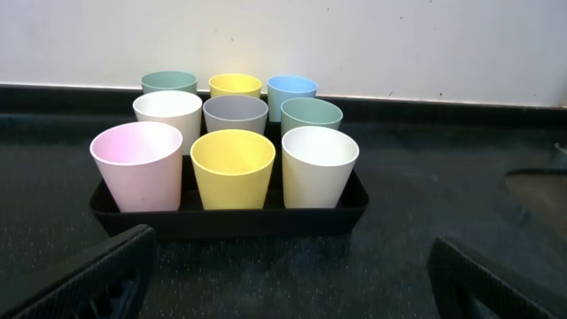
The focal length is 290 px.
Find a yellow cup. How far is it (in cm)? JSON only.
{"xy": [233, 153], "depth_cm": 30.6}
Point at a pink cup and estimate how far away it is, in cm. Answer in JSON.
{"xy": [136, 154], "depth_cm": 29.0}
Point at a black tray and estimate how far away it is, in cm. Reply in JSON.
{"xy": [193, 222], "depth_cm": 26.8}
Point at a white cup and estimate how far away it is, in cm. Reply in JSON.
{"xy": [320, 149], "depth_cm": 32.3}
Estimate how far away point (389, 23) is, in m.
0.46
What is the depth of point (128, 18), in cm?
43.9
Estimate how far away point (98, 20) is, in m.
0.44
